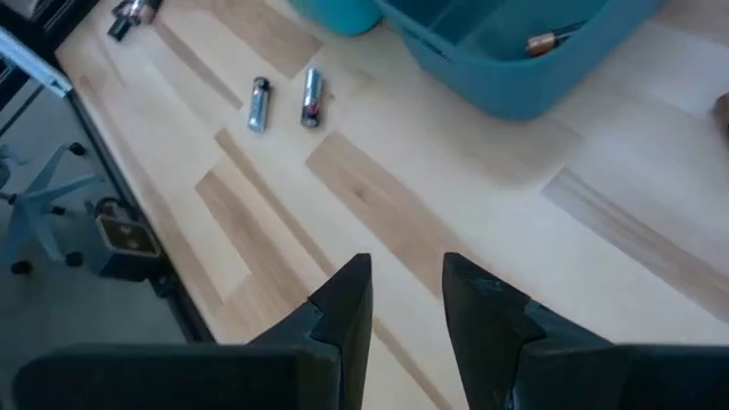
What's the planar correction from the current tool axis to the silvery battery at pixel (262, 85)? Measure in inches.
4.1 in left; 1.7 in up
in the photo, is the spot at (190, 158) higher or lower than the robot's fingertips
higher
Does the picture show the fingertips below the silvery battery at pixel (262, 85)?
yes
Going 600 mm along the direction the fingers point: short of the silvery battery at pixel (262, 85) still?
no
